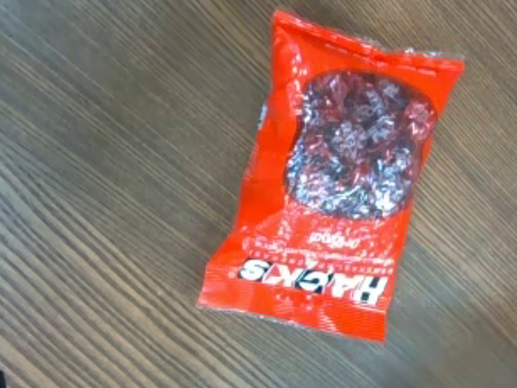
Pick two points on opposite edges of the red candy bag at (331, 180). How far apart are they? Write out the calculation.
True span ~ 16.0 cm
Edges: (294, 322), (368, 42)
Span in pixels = sqrt((368 - 294)**2 + (322 - 42)**2) = 290 px
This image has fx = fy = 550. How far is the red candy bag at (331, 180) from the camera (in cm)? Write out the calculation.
Distance = focal length * true span / span in pixels = 550 * 16.0 / 290 = 30.3 cm
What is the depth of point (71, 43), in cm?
27.8
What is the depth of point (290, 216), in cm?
28.4
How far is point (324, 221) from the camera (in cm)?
28.8
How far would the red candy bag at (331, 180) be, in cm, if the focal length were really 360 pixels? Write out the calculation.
Distance = focal length * true span / span in pixels = 360 * 16.0 / 290 = 19.9 cm
